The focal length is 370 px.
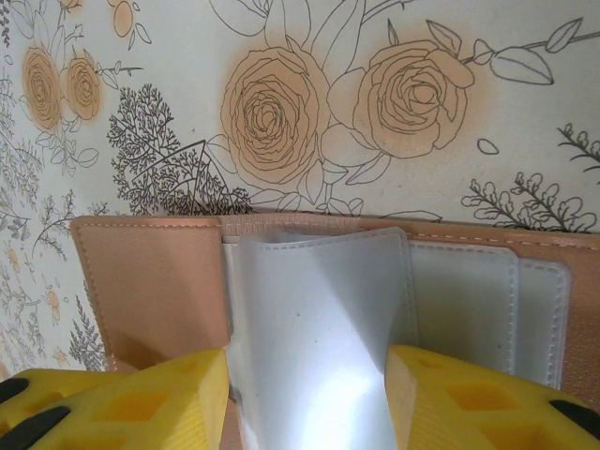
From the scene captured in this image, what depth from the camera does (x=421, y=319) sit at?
3.59 inches

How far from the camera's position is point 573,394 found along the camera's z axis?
7.8cm

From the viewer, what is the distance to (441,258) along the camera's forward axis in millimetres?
86

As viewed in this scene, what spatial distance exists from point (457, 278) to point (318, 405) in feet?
0.164

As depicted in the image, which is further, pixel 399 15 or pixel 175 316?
pixel 175 316

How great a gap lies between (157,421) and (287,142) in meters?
0.075

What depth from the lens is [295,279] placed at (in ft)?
0.286

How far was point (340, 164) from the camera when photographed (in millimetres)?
98

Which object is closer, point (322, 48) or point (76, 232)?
point (322, 48)

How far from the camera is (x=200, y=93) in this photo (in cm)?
12.1

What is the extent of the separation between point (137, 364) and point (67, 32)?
14.4 cm

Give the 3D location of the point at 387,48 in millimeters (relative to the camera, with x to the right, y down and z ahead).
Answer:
(20, -41, 84)

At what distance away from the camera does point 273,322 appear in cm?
9.4

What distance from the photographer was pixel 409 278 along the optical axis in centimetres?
8.9

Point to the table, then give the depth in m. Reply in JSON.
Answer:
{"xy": [487, 179], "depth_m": 0.079}

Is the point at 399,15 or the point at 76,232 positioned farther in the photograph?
the point at 76,232

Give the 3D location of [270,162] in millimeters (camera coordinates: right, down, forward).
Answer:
(-10, -19, 111)

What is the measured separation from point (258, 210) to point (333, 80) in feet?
0.151
